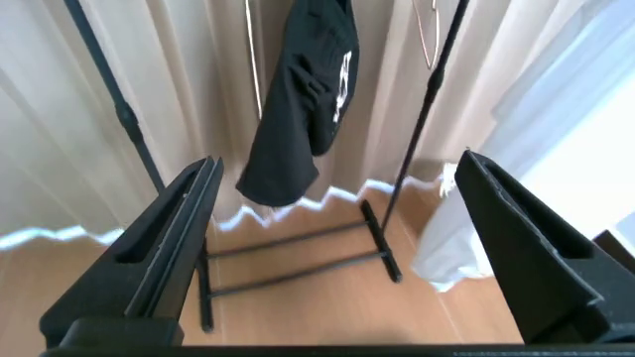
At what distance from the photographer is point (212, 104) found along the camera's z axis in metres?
1.019

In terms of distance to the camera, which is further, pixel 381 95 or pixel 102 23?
pixel 381 95

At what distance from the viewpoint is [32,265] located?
1314 millimetres

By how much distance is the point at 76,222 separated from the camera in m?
1.317

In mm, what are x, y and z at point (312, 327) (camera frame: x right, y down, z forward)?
(-3, 557, 1208)

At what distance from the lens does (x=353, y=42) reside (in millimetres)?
631

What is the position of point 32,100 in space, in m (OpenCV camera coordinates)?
(-0.764, -0.210, 0.889)

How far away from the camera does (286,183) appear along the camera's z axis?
675 millimetres

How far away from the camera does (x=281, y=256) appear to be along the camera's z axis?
1.390 meters

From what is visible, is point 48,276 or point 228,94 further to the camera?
point 48,276

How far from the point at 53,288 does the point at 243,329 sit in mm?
761

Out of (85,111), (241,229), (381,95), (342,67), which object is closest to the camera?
(342,67)

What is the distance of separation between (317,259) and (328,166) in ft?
1.316

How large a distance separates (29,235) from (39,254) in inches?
3.43

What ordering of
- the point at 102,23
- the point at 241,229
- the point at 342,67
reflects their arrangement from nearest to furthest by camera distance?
the point at 342,67
the point at 102,23
the point at 241,229

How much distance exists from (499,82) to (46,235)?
1919 millimetres

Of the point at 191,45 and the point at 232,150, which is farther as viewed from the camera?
the point at 232,150

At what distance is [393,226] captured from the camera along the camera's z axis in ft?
4.953

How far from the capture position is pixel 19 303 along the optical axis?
1210mm

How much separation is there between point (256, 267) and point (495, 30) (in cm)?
122.4

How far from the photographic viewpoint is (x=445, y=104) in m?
1.297

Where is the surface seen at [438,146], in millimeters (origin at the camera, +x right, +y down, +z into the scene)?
(564, -143, 1469)

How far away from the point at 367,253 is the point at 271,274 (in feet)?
1.364
